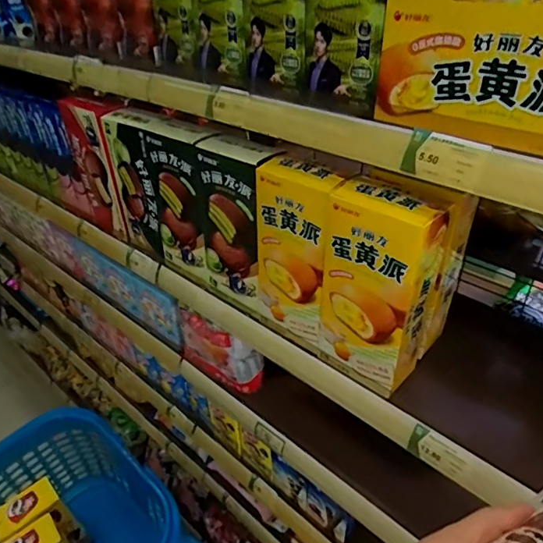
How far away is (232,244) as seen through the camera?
638 mm

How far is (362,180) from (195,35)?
0.897ft

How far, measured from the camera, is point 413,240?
436 millimetres

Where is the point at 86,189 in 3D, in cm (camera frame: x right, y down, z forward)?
(-34.7, -15.5, 85.8)

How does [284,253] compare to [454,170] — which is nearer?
[454,170]

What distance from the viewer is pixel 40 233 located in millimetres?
1167

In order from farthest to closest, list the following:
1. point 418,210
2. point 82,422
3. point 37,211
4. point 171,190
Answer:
1. point 37,211
2. point 82,422
3. point 171,190
4. point 418,210

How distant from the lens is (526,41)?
0.337 m

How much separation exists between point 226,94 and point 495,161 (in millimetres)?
321

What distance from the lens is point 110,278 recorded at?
102.1 centimetres

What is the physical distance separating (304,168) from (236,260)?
180mm

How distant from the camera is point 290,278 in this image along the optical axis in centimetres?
58.1

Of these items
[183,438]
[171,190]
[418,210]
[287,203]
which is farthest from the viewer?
[183,438]

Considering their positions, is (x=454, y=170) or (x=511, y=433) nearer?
(x=454, y=170)

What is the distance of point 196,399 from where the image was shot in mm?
1066

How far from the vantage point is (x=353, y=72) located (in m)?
0.443

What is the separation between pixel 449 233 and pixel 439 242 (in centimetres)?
2.7

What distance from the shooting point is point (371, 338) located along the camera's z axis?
1.722ft

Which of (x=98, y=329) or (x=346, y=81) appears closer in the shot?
(x=346, y=81)

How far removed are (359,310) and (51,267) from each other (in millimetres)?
1014

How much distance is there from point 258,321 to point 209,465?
0.697 m

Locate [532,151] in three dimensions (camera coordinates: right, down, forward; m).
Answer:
(0.209, -0.096, 0.371)

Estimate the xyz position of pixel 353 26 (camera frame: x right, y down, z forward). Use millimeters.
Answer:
(74, -222, 417)
